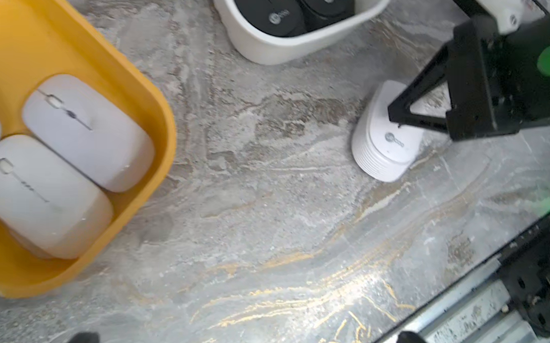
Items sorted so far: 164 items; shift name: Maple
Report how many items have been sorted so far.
164 items have been sorted so far.
Figure out whether the yellow storage box at pixel (64,6) or the point at (295,72) is nearer the camera.
The yellow storage box at pixel (64,6)
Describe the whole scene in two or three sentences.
A black gripper is at a white object with ribbed sides on a grey, marble-patterned surface. A yellow container on the left has white computer mice in it. A white container at the top has round black objects in it.
Estimate, in the real 3D scene, the distance from the point at (295,72) to the yellow storage box at pixel (64,6). Roughly is fine.
About 206 mm
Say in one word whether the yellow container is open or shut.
Open
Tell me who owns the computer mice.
Can't tell from the photo.
Check whether the distance from the camera to the point at (146,178) exceeds 500 mm.
No
